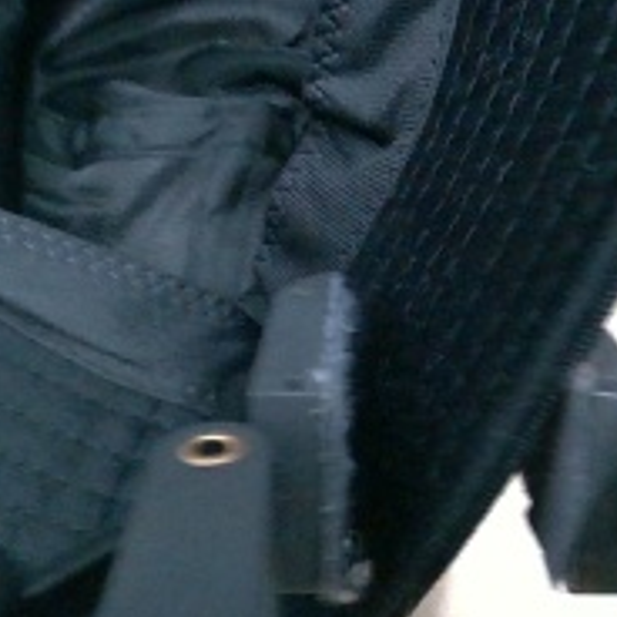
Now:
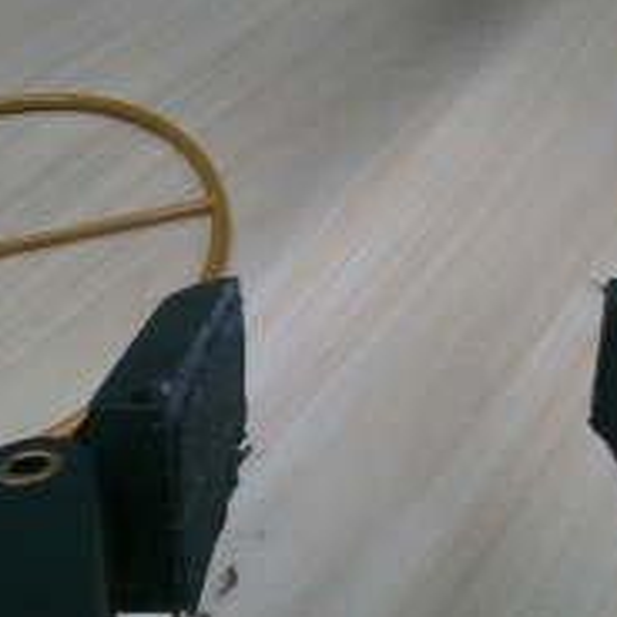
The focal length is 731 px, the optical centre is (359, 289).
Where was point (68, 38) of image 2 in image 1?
out of view
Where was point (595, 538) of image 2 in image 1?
out of view
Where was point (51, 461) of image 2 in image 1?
on the gripper
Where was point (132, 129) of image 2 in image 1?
out of view
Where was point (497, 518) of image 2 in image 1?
out of view
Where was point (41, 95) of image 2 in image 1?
out of view
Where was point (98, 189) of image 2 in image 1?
out of view
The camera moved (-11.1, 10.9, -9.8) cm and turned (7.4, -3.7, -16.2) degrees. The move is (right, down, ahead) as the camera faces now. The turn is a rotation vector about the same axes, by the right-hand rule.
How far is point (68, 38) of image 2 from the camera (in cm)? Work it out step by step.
Same point in image 1: out of view, so can't triangulate
Depth ≈ 30.9 cm
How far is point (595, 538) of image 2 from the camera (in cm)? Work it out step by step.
Same point in image 1: out of view, so can't triangulate
Depth ≈ 16.6 cm
